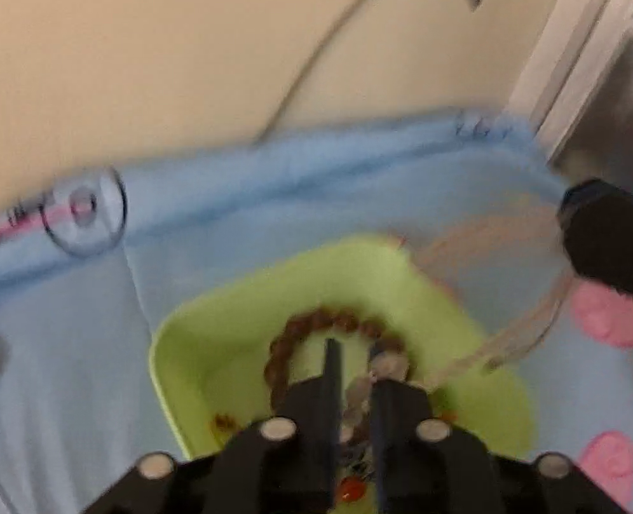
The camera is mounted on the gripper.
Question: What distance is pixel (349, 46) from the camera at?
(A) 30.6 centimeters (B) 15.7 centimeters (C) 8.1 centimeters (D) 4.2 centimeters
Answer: (A) 30.6 centimeters

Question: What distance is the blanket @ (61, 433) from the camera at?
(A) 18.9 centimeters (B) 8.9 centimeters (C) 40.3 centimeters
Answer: (A) 18.9 centimeters

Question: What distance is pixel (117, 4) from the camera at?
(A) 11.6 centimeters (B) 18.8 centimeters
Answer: (B) 18.8 centimeters

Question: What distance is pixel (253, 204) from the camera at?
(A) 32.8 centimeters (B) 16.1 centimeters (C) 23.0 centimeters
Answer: (A) 32.8 centimeters

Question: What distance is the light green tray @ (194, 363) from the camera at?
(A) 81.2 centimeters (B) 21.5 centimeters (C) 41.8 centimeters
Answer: (B) 21.5 centimeters

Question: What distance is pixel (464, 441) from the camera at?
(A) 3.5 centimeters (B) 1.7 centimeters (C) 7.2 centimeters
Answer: (C) 7.2 centimeters

